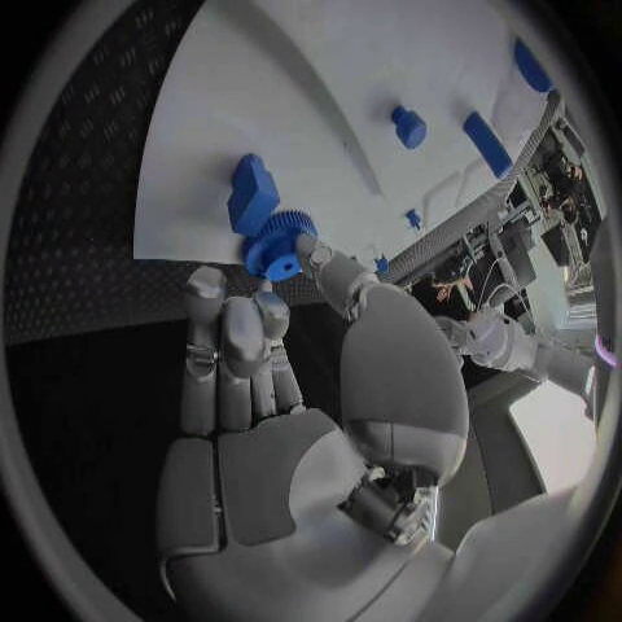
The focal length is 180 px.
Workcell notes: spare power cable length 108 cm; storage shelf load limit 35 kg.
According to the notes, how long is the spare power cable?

108 cm

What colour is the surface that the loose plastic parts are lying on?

The surface under the parts is white.

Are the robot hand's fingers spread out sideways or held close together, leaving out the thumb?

Held close together

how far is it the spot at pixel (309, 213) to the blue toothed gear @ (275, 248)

Around 3.4 cm

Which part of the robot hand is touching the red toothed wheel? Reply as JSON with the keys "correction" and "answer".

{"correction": "The toothed wheel is blue, not red.", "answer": "the thumb"}

